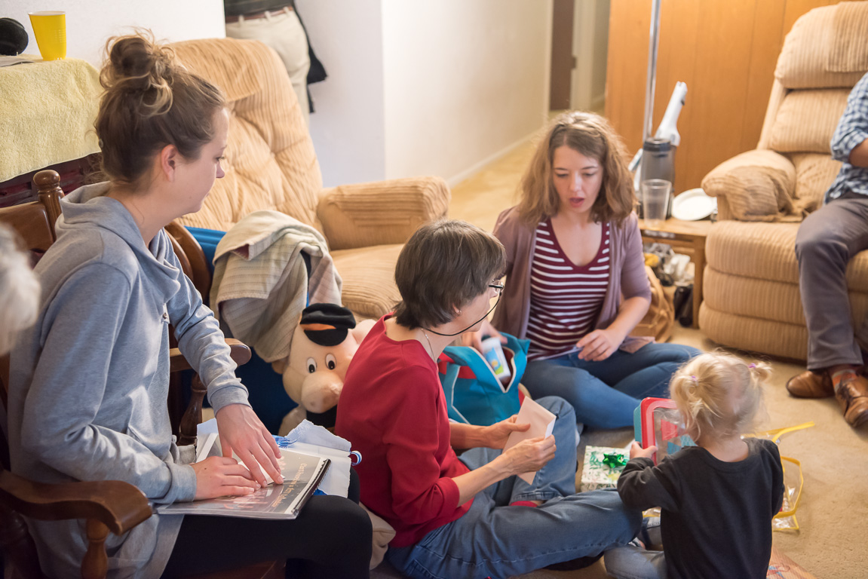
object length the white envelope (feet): 0.5
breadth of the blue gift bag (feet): 0.7
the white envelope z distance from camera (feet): 7.3
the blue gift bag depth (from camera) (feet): 8.5
